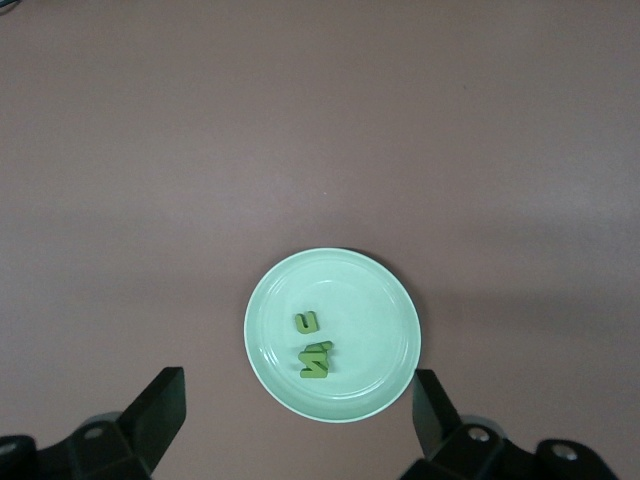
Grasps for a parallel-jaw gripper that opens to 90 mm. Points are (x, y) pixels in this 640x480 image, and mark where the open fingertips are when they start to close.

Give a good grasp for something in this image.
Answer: [[288, 325], [326, 316]]

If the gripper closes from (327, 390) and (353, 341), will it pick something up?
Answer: No

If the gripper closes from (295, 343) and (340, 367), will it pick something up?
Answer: Yes

